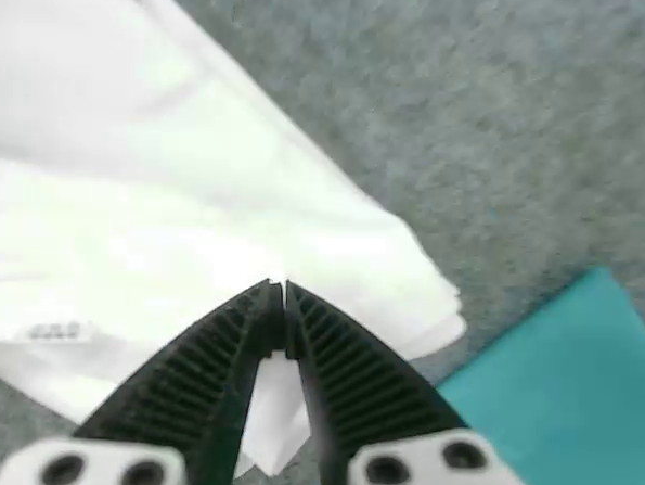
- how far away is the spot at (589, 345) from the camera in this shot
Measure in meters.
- I'd say 0.181 meters.
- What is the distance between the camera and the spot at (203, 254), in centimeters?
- 15.3 centimeters from the camera.
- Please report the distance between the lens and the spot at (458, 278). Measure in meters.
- Somewhere near 0.181 meters.
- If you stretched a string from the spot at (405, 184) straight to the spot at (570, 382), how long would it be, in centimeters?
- I'd say 9.5 centimeters.
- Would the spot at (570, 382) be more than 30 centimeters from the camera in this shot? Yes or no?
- no
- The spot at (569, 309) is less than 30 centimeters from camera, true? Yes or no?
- yes
